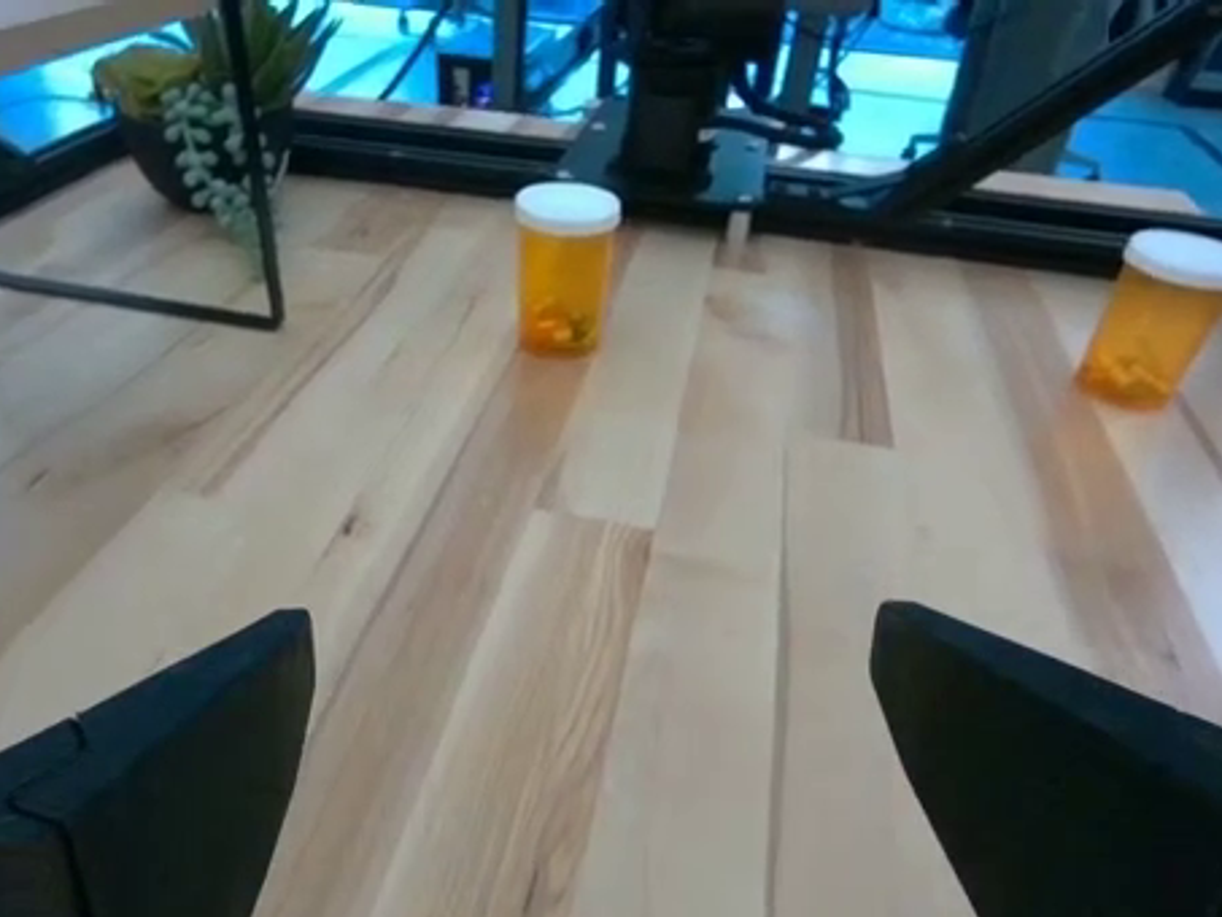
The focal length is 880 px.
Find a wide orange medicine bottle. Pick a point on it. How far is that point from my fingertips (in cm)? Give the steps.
Where the fingertips would meet: at (594, 646), depth ≈ 11.0 cm
Wide orange medicine bottle: at (567, 211), depth ≈ 36.7 cm
Forward = object depth − fingertip depth = 36.7 − 11.0 = 25.7 cm
Right of the fingertips ≈ 1.3 cm
Down from the fingertips ≈ -13.8 cm
Total distance = √(forward² + right² + down²) = √(25.7² + 1.3² + (-13.8)²) = 29.2 cm
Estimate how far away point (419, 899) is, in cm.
20.1
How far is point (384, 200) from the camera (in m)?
0.546
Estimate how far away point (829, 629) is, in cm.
27.3
